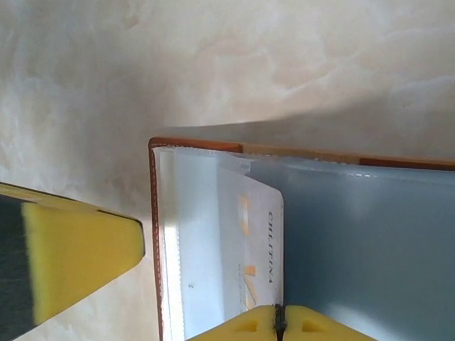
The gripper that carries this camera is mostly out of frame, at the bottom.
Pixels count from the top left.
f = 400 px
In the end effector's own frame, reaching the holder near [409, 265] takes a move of 0.034 meters to the right, 0.006 meters up and 0.015 meters forward.
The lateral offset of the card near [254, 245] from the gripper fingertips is 0.008 meters to the left.
